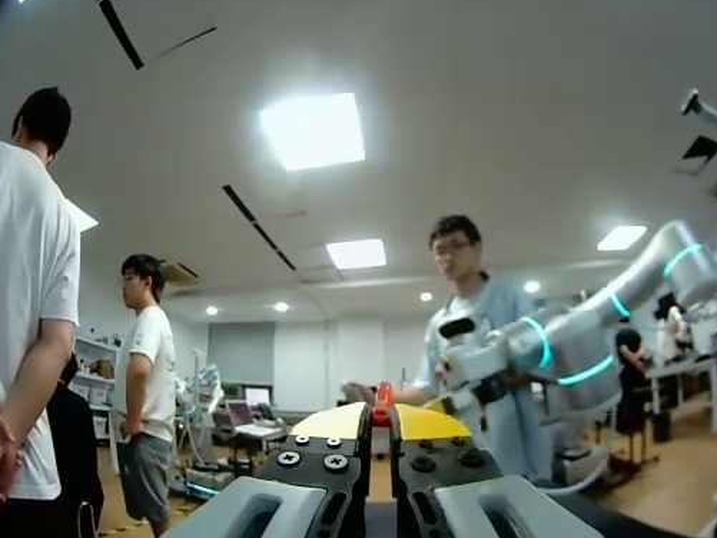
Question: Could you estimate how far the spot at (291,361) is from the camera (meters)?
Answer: 5.216 meters

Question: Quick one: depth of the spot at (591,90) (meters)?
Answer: 1.280 meters

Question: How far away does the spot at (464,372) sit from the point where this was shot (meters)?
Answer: 0.416 meters

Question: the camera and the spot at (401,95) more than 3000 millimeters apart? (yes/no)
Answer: No

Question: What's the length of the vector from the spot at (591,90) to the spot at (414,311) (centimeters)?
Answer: 436.9 centimeters

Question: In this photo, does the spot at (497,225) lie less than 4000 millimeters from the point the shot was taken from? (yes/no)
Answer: Yes

